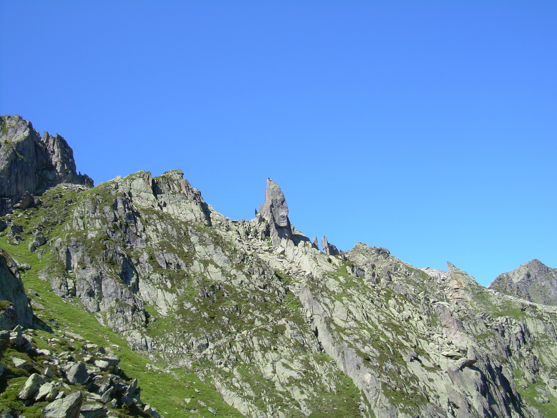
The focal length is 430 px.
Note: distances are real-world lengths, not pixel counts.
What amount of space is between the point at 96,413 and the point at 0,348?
12348mm

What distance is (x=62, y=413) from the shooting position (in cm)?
4109

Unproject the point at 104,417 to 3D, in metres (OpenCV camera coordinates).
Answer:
(-19.30, 23.17, 47.75)

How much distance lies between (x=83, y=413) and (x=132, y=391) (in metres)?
15.2

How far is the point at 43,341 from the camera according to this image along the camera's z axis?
64.8 m

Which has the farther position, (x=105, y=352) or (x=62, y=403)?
(x=105, y=352)

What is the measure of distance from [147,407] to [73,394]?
2202 centimetres

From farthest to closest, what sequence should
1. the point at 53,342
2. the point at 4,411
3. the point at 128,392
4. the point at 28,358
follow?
the point at 53,342 > the point at 128,392 > the point at 28,358 > the point at 4,411

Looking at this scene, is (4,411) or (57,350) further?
(57,350)

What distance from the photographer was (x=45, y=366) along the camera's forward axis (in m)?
50.2

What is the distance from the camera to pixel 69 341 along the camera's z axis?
7881 cm

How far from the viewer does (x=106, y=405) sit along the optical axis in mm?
51938

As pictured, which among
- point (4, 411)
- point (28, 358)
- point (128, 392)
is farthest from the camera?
point (128, 392)

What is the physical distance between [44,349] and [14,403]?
53.4 feet

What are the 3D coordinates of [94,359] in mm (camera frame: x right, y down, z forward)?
(-26310, 21472, 61438)

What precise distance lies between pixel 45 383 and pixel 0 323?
13720 mm

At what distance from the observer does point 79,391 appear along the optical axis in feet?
151

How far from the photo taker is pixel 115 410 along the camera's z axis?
5278cm

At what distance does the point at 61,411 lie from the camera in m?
41.2

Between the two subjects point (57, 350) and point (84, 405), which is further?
point (57, 350)

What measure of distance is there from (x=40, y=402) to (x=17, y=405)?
2.00m

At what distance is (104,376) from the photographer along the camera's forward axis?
55375mm

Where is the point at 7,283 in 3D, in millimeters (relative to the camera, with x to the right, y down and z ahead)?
(-48380, 13226, 76625)
